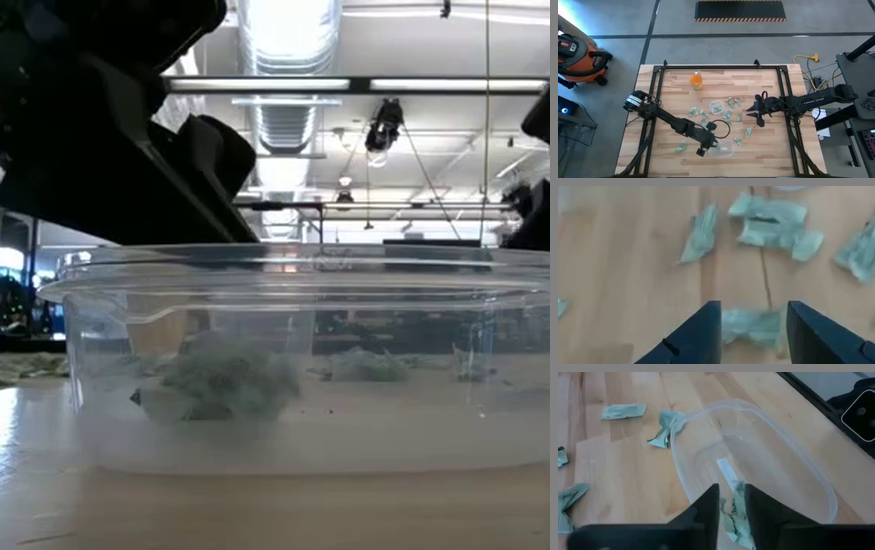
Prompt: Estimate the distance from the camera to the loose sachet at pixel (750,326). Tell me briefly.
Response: Approximately 19.7 cm.

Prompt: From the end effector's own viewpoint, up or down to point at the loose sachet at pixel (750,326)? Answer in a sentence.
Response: The gripper should go down.

